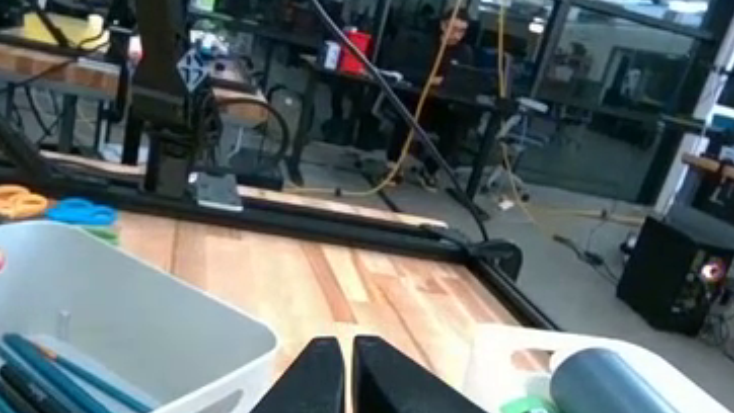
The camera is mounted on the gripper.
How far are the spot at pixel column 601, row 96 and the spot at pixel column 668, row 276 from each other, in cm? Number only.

159.2

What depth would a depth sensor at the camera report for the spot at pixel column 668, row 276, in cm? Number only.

320.9

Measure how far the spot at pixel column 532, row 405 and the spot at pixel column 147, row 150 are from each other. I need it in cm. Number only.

50.4

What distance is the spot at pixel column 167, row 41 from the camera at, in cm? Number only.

60.7

